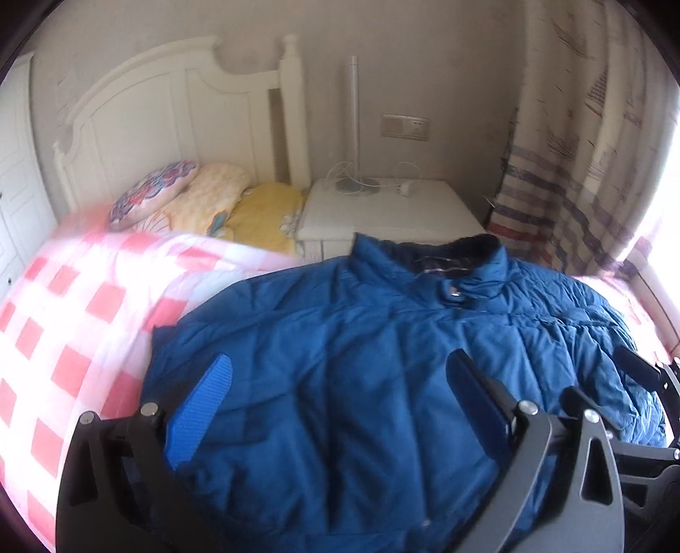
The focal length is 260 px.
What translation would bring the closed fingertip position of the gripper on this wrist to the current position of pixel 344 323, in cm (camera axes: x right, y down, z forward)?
(0.4, -0.2, 6.3)

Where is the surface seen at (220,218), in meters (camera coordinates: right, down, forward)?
(-0.347, -0.178, 0.695)

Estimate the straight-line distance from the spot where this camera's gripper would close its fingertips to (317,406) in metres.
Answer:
0.05

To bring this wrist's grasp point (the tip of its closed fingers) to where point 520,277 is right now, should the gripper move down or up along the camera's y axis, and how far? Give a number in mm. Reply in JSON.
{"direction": "up", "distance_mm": 38}

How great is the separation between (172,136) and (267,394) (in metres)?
1.07

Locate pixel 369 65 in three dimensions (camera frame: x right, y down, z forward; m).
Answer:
(0.099, -0.708, 0.652)

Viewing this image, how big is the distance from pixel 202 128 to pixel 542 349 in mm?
1094

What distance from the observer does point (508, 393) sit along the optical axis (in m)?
0.07

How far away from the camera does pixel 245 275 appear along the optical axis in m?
0.31

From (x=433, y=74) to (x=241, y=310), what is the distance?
3.067 feet

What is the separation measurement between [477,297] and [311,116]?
837mm

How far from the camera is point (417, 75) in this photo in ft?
2.17

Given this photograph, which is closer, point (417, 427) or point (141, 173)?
point (417, 427)

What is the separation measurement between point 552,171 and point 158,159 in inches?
56.19

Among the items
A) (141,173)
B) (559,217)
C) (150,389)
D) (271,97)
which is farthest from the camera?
(141,173)

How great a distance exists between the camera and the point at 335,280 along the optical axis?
265mm

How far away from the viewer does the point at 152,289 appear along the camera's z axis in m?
0.28

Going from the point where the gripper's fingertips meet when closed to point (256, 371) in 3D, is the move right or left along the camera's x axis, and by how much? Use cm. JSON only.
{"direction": "left", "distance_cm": 5.6}

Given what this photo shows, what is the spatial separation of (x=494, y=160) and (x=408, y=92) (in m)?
0.43

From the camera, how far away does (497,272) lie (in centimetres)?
24.5

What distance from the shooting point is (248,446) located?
12.8 cm

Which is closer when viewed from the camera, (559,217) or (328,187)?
(559,217)

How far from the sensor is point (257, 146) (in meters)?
0.82

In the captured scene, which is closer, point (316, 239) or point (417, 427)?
point (417, 427)

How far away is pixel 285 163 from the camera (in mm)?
876

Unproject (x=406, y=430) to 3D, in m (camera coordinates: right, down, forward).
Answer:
(0.038, 0.085, 0.128)

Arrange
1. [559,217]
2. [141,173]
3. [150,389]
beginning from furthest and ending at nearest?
1. [141,173]
2. [559,217]
3. [150,389]
